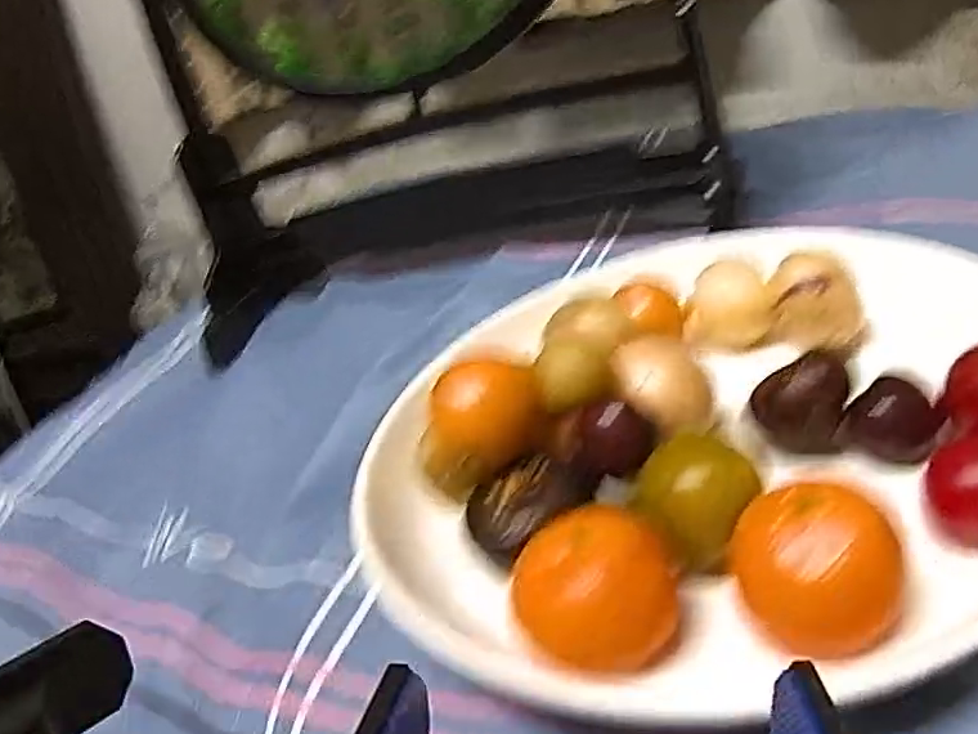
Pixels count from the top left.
Question: Sweeping the dark brown fruit at [803, 398] closer to the red tomato at [974, 479]: fingers go on which side of the dark brown fruit at [803, 398], left or right, in the camera view?
[a] left
[b] right
Answer: [a]

Question: Which side of the white plate at [932, 299] would you tap to send it away from the middle of the picture, right or left?
[a] right
[b] left
Answer: [b]

Question: If the red tomato at [974, 479] were pushed toward the right edge of the photo, would it get horizontally farther from the dark brown fruit at [803, 398]?
[a] yes
[b] no
Answer: [a]

Question: With the camera turning rightward, would whatever is at the centre of the current view leave the shot earlier or later than the white plate at [932, 299]?
[a] later
[b] earlier
Answer: [b]

